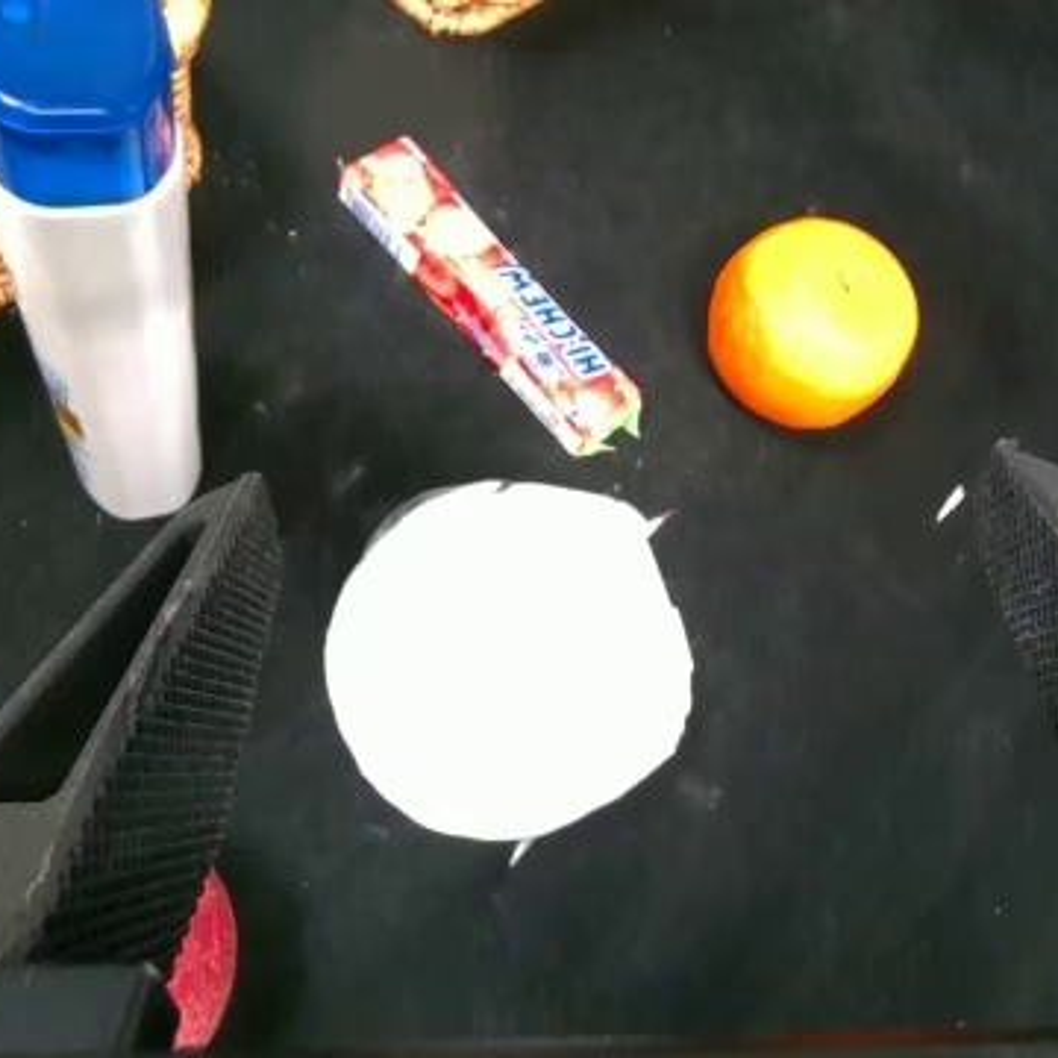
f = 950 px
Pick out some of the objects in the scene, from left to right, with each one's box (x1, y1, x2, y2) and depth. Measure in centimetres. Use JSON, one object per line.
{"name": "red round object", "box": [170, 870, 238, 1049], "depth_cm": 20.1}
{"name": "white round paper disc", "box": [326, 482, 691, 841], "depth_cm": 26.8}
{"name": "Hi-Chew candy pack", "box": [338, 138, 644, 456], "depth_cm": 32.5}
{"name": "orange fruit", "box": [708, 217, 920, 429], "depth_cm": 32.1}

